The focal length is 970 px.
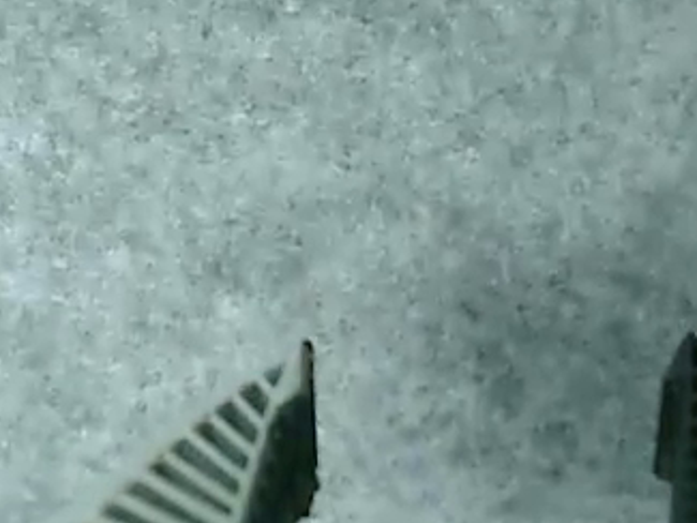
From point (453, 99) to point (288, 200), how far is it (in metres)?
0.027

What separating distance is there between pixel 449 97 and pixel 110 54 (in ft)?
0.157

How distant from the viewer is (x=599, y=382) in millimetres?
132

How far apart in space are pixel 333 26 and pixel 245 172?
0.077ft

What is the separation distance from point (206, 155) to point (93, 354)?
32 mm

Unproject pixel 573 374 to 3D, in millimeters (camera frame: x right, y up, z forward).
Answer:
(30, -15, 132)

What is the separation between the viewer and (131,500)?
0.314ft

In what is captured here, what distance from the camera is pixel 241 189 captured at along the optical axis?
136 millimetres

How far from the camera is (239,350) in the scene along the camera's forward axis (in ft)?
0.451

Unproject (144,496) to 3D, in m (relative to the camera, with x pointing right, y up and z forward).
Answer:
(-0.019, -0.022, 0.097)

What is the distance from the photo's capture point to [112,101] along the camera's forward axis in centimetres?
13.7

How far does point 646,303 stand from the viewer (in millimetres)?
130

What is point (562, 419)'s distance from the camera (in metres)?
0.133

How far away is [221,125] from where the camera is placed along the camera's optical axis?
0.135 metres

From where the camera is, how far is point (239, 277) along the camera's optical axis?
13.7 centimetres

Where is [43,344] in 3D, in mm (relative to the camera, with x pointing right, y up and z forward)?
(-43, -11, 141)

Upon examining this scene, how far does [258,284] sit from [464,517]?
0.042 metres

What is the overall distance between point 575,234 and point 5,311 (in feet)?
0.263
